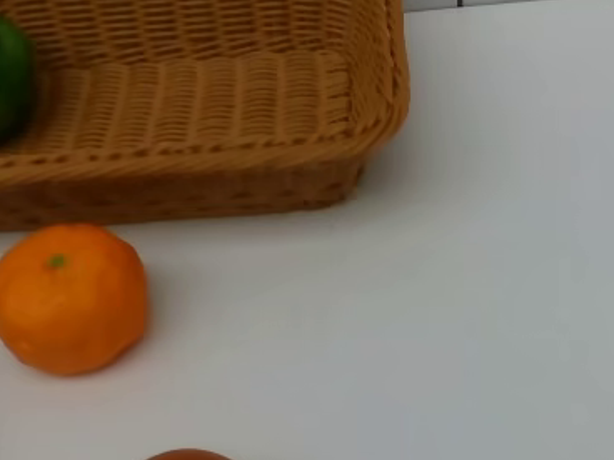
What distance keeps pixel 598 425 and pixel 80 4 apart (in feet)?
1.23

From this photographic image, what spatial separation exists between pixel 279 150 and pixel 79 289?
0.358 feet

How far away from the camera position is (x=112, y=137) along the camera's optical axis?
1.858 ft

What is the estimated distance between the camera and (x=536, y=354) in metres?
0.44

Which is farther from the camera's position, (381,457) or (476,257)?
(476,257)

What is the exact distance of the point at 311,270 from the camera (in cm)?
49.7

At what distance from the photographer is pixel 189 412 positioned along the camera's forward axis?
445mm

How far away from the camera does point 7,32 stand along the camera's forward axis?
0.55m

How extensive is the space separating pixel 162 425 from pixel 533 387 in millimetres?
163

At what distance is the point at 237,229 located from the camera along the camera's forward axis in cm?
52.5

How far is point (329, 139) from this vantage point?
1.551 ft

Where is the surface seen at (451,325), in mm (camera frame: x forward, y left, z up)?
(461, -67, -44)

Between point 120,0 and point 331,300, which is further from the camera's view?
point 120,0

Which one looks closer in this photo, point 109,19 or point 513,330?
point 513,330

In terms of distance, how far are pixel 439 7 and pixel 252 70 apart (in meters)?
0.13

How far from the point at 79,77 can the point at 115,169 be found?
160 millimetres

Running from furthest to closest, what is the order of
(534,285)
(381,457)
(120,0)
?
(120,0) → (534,285) → (381,457)

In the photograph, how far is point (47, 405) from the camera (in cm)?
45.9

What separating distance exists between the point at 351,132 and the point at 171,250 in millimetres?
117

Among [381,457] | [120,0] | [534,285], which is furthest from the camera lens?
[120,0]

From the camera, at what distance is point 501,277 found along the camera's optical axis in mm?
477

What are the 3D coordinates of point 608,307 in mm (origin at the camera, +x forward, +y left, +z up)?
(456, -139, -36)

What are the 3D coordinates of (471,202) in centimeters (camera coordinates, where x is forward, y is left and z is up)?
(51.7, -8.5, 1.4)
